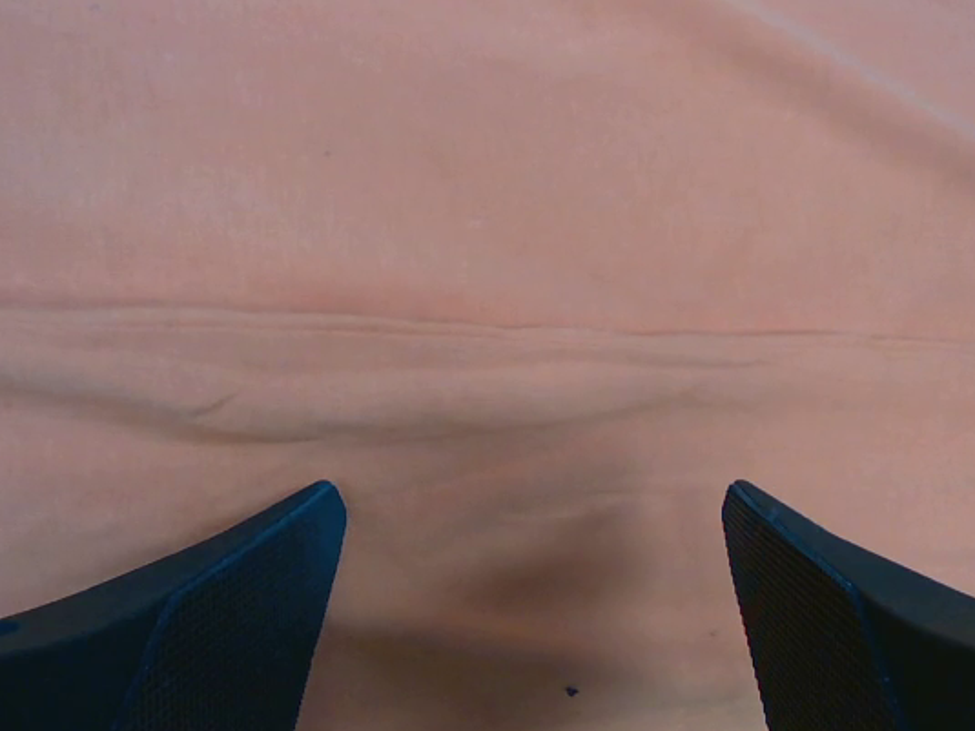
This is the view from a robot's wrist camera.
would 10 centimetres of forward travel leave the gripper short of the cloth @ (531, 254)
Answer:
no
